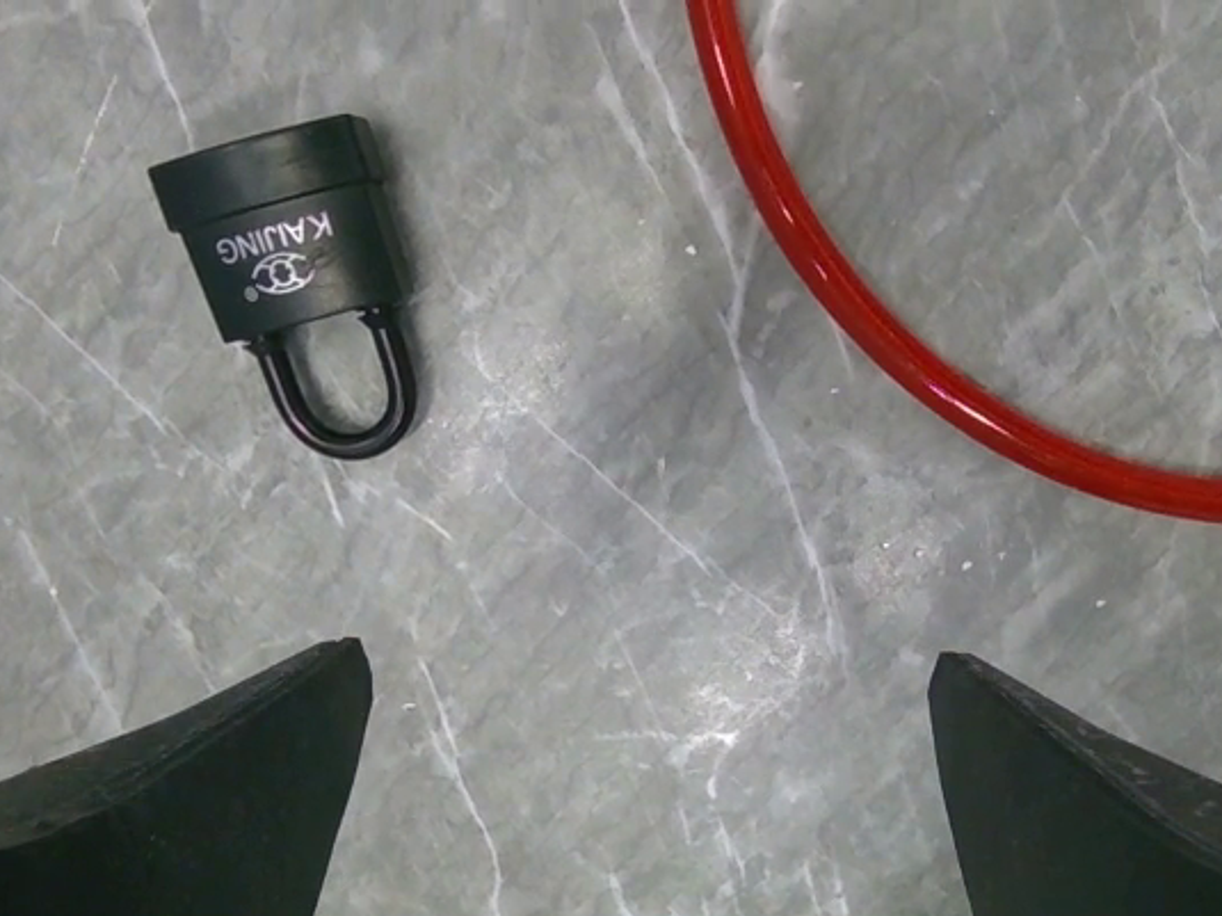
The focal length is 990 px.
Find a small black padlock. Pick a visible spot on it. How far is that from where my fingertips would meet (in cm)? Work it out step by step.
Where the fingertips would meet: pixel (646, 670), depth ≈ 14.9 cm
Small black padlock: pixel (275, 206), depth ≈ 25.4 cm
Ahead = object depth - fingertip depth = 25.4 - 14.9 = 10.5 cm
Right of the fingertips ≈ -10.1 cm
Down from the fingertips ≈ -10.8 cm
Distance = √(ahead² + right² + down²) = √(10.5² + (-10.1)² + (-10.8)²) = 18.1 cm
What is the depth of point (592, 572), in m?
0.308
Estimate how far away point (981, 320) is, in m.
0.284
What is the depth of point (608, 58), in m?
0.267
